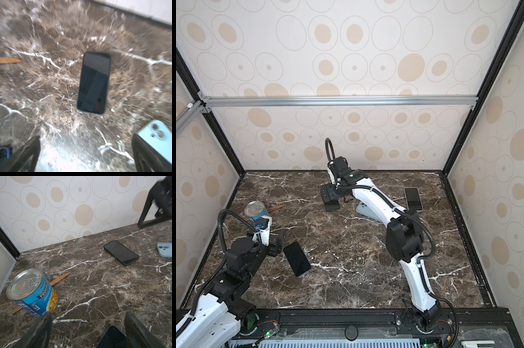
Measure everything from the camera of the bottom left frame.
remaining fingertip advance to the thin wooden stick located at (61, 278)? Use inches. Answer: About 9.5 inches.
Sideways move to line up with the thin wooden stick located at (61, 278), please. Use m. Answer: 0.099 metres to the left, more or less.
